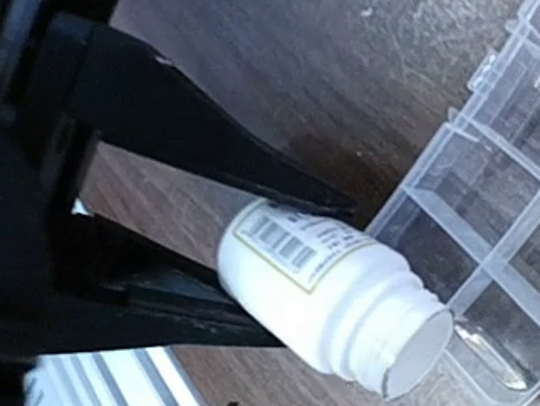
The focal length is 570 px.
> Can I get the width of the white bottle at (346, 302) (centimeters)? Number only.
3.1
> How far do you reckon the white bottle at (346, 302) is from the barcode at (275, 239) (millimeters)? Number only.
24
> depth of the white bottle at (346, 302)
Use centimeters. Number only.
11.4
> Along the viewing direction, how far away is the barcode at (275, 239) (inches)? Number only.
5.2
